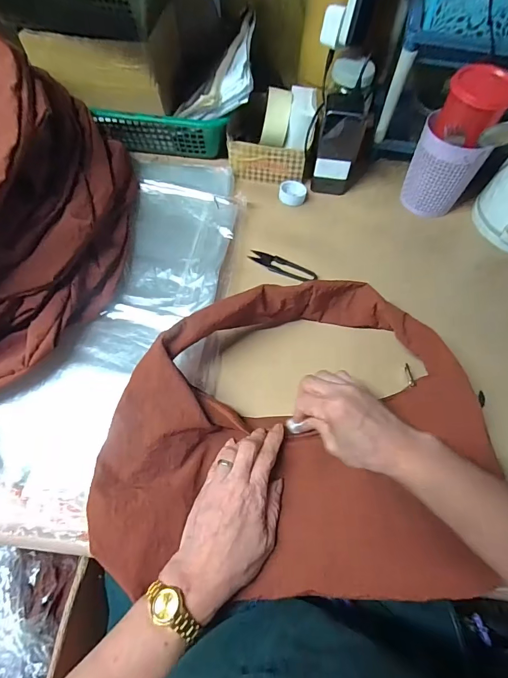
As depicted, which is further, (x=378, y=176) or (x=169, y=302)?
(x=378, y=176)

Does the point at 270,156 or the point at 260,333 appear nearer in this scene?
the point at 260,333

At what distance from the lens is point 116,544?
1.057ft

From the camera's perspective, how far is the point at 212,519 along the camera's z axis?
12.85 inches

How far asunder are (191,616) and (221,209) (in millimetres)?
485

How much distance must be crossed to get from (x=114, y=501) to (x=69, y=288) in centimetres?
23.4

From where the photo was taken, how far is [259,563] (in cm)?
33.0

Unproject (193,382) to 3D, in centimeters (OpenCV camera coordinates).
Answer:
(-7.0, 5.0, 42.5)

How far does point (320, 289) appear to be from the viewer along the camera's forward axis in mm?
432

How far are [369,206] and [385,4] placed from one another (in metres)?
0.307

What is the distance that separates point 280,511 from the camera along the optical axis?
0.364 meters

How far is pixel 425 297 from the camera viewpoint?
0.522 meters

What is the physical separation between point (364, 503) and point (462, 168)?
459 mm

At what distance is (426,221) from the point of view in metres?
0.579

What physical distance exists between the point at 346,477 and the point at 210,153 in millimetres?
532

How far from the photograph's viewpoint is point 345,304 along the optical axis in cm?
46.3

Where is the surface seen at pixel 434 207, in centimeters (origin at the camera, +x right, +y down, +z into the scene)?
(27.7, -20.2, 56.8)

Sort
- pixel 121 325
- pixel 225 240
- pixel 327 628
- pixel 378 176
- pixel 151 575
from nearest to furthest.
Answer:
pixel 327 628, pixel 151 575, pixel 121 325, pixel 225 240, pixel 378 176

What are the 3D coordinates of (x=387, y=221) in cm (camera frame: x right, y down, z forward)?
(20.9, -18.5, 57.8)

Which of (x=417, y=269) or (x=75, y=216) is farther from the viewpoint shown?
(x=417, y=269)

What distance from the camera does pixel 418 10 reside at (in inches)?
19.42

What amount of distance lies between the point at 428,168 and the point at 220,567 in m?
0.562

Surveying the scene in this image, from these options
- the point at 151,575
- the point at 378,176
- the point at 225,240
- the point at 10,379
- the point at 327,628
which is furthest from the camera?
the point at 378,176
